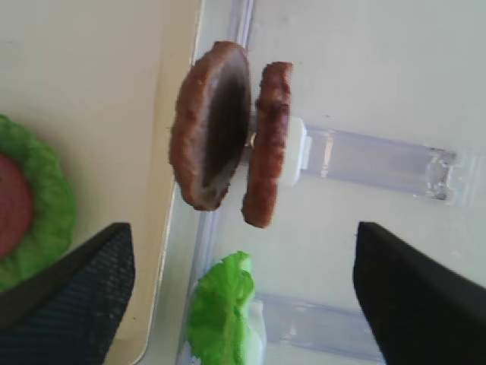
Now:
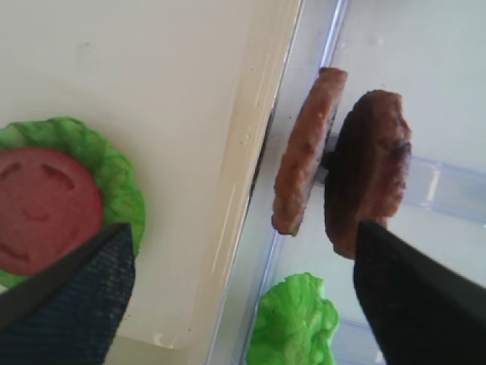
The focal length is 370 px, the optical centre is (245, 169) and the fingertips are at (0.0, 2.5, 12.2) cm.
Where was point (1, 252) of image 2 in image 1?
out of view
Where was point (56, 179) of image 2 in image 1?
out of view
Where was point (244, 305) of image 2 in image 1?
[185, 288]
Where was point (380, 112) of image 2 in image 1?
[264, 80]
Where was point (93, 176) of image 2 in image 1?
[21, 168]
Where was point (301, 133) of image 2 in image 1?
[184, 102]
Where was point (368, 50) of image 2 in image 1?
[281, 27]
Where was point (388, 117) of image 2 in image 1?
[269, 82]
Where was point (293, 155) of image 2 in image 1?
[179, 123]
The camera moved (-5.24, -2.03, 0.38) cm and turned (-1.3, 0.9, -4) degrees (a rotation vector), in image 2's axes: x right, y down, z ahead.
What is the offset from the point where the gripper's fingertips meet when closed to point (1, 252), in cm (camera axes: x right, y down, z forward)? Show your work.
Match in image 1: out of view, so can't triangulate
Estimated depth ≈ 23.4 cm
Right of the camera ≈ -15.2 cm
Down from the camera ≈ 5.2 cm
Offset = (right, down, depth) − fingertips = (-15.2, 5.2, 23.4) − (0.0, 2.5, 12.2) = (-15.2, 2.7, 11.2) cm
If I closed now, would that point be between the fingertips? no
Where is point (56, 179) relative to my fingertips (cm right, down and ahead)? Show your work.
Match in image 1: out of view, so can't triangulate
Estimated depth ≈ 22.9 cm
Right of the camera = (x − centre x) × depth ÷ focal length = (56 − 245) × 22.9 ÷ 370 = -11.7 cm
Down from the camera = (y − centre y) × depth ÷ focal length = (179 − 169) × 22.9 ÷ 370 = 0.6 cm
Offset = (right, down, depth) − fingertips = (-11.7, 0.6, 22.9) − (0.0, 2.5, 12.2) = (-11.7, -1.9, 10.7) cm
If I closed now, would that point be between the fingertips? no
